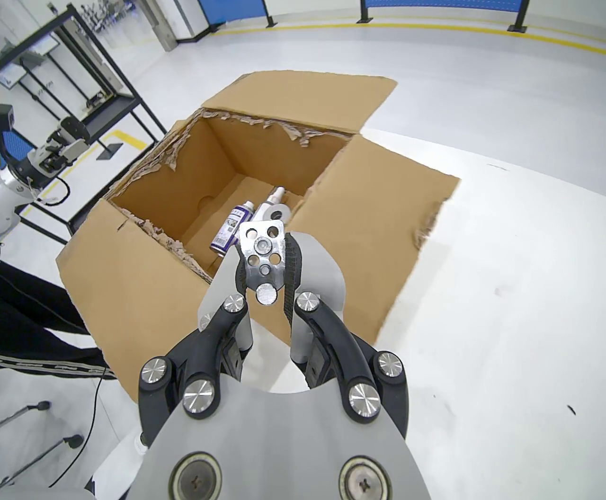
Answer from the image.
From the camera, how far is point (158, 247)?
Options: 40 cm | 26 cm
26 cm
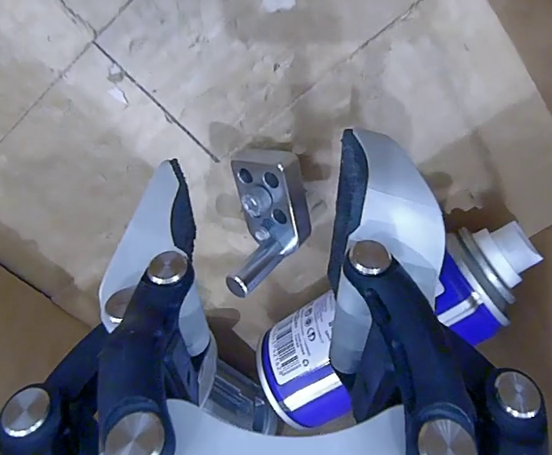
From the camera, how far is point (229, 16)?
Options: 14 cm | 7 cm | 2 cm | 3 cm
14 cm
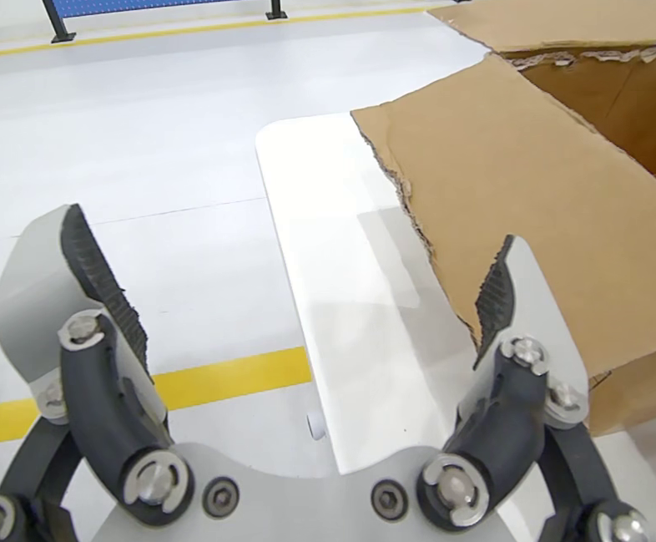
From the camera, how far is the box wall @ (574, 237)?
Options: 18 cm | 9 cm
18 cm
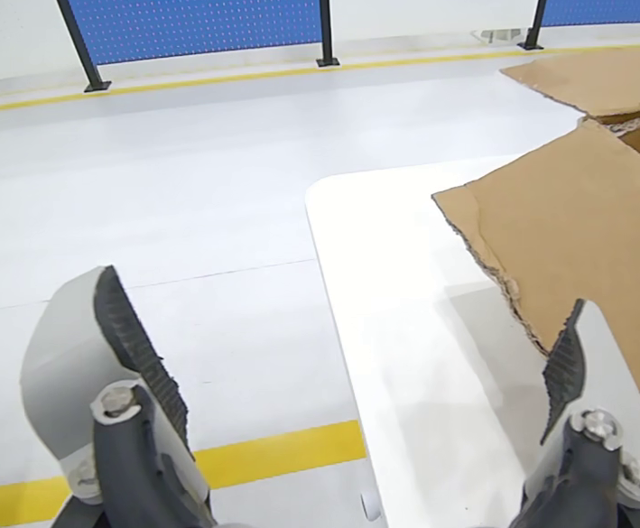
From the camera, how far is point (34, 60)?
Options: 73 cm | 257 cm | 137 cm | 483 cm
257 cm
